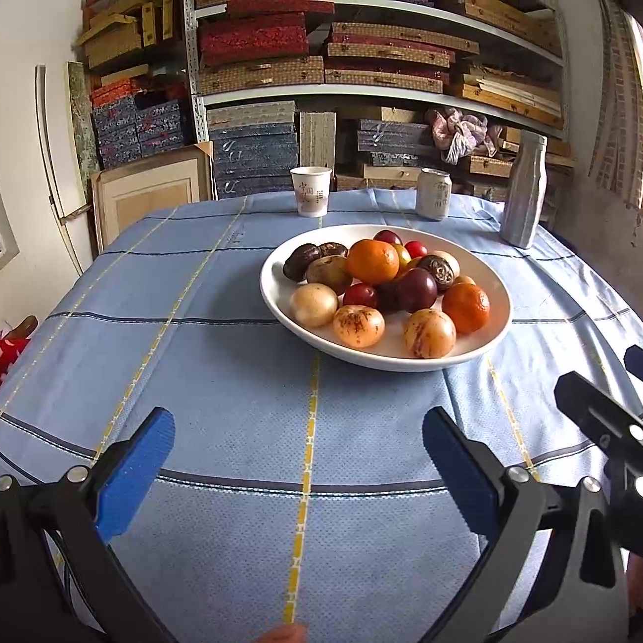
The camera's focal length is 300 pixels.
Q: In a left-right flipped copy of this picture, which side would the metal bottle at (528, 175) be on relative to the paper cup, right or left? Answer in JSON.
A: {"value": "left"}
Q: Which wording, farther from or closer to, turns 'the dark brown round fruit at (416, 289) is ___ the lens than the paper cup' into a correct statement? Answer in JSON.
A: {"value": "closer to"}
Q: Panning a tight window horizontally from the metal bottle at (528, 175) toward the speckled orange fruit at (372, 262): is that a pan to the right or left? Answer in JSON.
A: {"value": "left"}
